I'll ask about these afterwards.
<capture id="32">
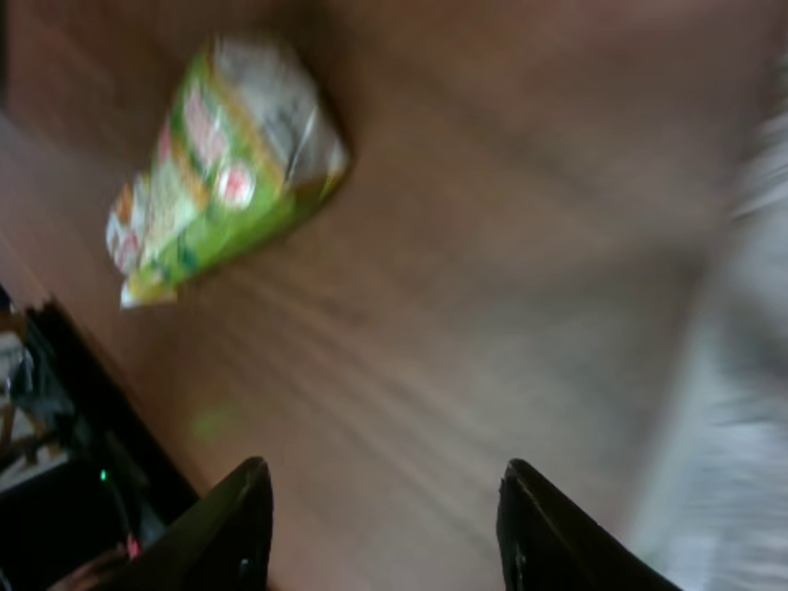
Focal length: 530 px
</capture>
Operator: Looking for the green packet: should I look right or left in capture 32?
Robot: Left.
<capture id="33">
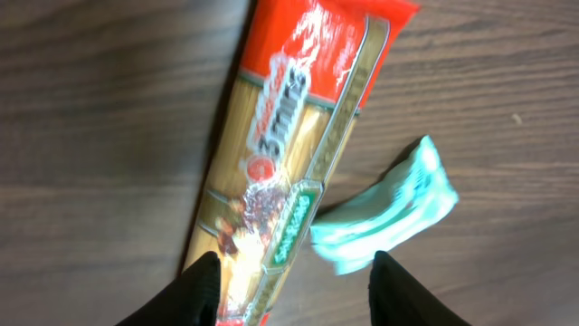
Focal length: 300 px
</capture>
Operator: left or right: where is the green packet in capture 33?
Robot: Right.
